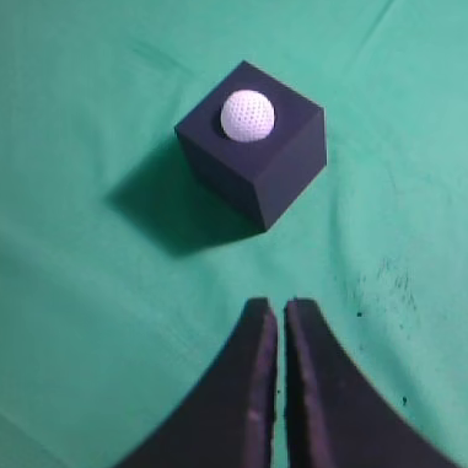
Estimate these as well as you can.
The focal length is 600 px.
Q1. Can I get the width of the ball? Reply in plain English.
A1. The true width of the ball is 40 millimetres.

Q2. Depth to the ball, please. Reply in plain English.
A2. The ball sits 438 millimetres from the camera.

